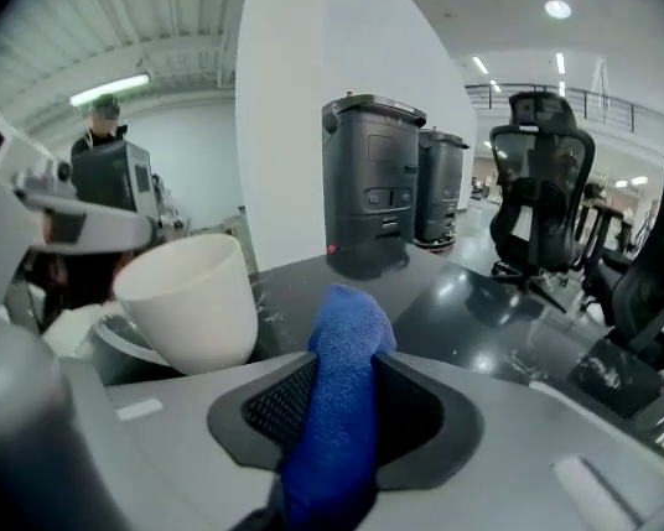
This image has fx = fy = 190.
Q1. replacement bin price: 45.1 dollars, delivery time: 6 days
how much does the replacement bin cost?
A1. 45.1 dollars

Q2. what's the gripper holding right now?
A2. a blue cloth

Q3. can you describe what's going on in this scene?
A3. it's a wide, fisheye-style view of a bright indoor workspace with a shiny dark tabletop up front and a white mug on the left. behind it are two big dark bins by a white wall, with black office chairs on the right and a railing higher up. a person in a cap is in the background on the left.

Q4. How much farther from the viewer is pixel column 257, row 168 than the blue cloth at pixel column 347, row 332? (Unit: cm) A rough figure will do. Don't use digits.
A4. Thirty-nine centimetres

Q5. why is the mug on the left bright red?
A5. it isn't red, the mug on the left is white.

